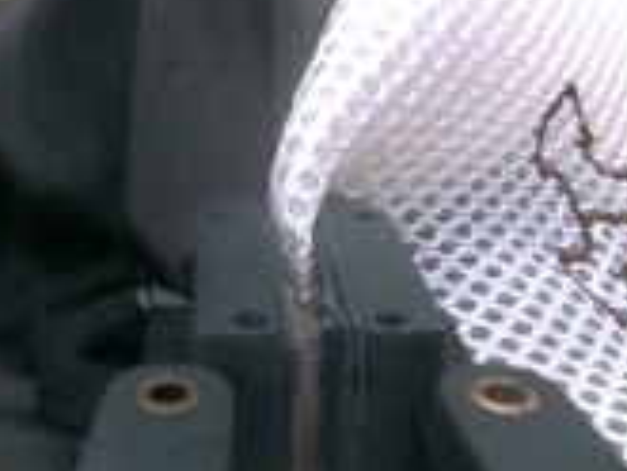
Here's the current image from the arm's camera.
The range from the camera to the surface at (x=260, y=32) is 14.6 centimetres.
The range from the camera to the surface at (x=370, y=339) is 7.7 centimetres.
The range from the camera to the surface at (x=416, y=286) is 8.5 centimetres.
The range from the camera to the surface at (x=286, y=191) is 10.9 centimetres.
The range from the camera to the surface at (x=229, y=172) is 13.2 centimetres.
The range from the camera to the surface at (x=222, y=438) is 6.5 centimetres.
